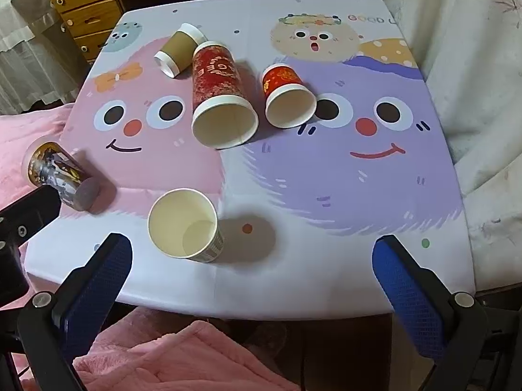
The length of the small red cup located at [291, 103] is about 9.5 centimeters.
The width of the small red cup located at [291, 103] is 6.3 centimeters.
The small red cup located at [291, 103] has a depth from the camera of 39.6 centimeters.
